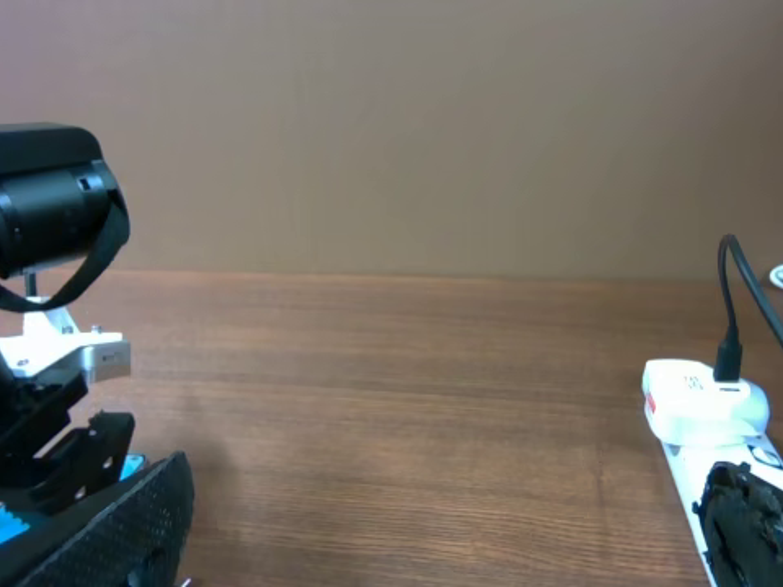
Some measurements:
Relative to the end effector, the white plug at (698, 397) falls on the right.
